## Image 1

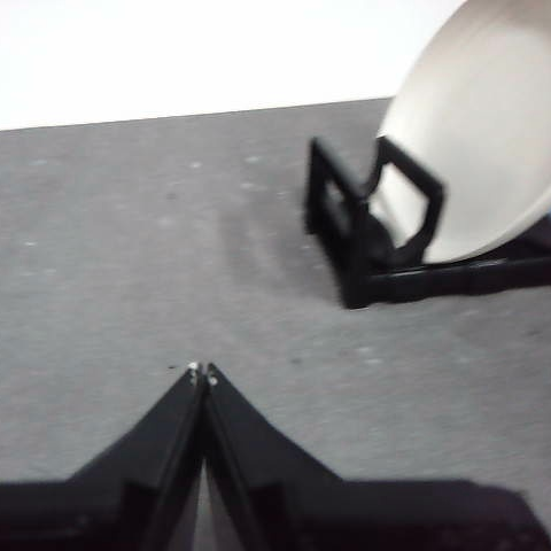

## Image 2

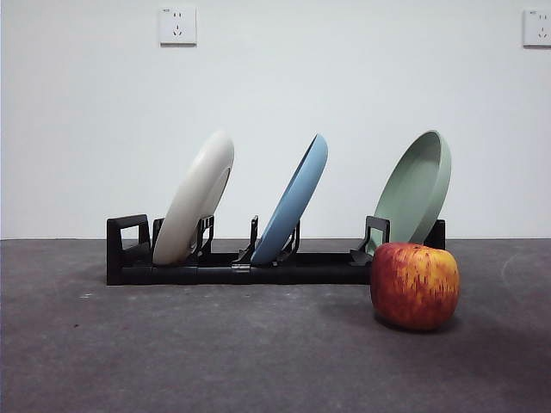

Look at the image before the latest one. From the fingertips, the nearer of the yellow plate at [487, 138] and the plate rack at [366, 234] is the plate rack.
